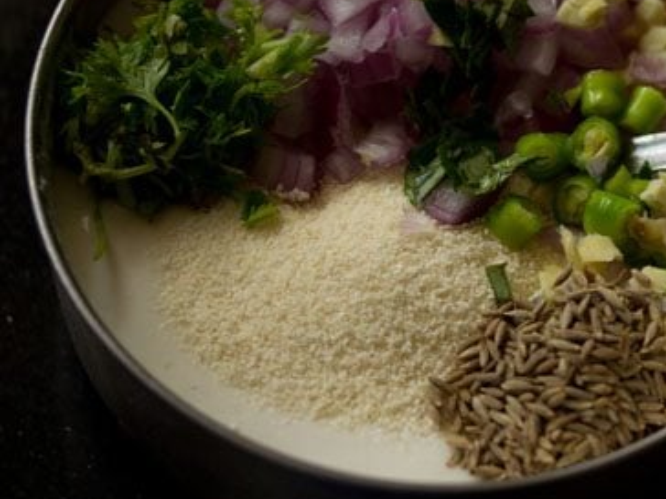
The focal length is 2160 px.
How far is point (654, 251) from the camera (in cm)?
36.1
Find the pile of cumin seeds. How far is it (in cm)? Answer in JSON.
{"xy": [577, 377], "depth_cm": 34.1}
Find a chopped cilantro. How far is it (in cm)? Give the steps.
Pixel: (180, 99)
Edges: (81, 170), (308, 31)
Size in pixels = √((308 − 81)² + (170 − 31)²) = 266 px
Physical size ≈ 4.4 cm
Distance from the camera = focal length × physical size / size in pixels = 2160 × 4.4 / 266 = 35.7 cm
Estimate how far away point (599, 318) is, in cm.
34.5
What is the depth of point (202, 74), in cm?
35.5
